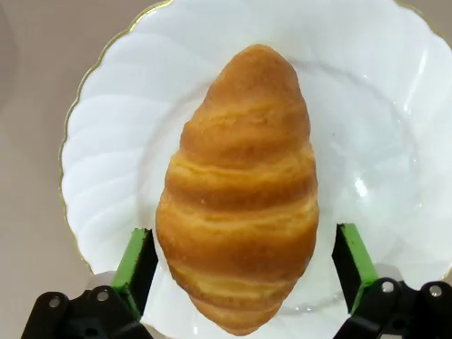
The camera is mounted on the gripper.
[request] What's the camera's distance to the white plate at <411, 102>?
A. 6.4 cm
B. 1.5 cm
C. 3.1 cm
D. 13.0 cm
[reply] D.
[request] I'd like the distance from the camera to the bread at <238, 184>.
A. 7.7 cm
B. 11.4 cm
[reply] B.
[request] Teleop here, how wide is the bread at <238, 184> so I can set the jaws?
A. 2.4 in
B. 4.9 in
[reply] A.
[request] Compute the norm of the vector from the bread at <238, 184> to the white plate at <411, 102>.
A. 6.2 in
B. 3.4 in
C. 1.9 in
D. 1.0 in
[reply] B.
